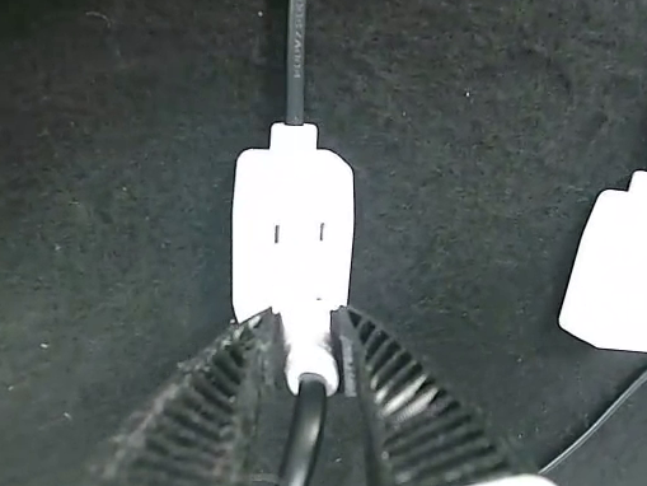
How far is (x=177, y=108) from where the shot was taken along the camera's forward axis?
0.150 metres

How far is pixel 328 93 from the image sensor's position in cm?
15.6

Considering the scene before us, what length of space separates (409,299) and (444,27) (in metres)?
0.081

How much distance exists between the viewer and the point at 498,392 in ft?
0.664

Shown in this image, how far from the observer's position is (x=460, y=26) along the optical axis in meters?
0.158

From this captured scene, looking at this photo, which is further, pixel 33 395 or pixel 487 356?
pixel 487 356

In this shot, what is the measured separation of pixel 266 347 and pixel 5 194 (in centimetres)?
8.1

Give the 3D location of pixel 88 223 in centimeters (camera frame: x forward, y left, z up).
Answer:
(15.5, 6.1, 0.5)

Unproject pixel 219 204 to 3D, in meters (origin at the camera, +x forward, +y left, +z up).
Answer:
(0.160, 0.029, 0.011)

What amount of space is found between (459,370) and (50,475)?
132 mm

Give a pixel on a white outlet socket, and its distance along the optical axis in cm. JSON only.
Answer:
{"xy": [294, 239], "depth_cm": 15.0}

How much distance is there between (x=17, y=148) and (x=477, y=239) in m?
0.130

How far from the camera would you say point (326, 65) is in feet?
0.505

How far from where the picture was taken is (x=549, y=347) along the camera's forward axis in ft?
0.658

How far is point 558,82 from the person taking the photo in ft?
0.555

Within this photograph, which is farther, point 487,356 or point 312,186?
point 487,356

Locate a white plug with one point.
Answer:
(306,358)

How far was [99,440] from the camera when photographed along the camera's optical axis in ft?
0.573

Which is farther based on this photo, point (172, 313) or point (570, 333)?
point (570, 333)
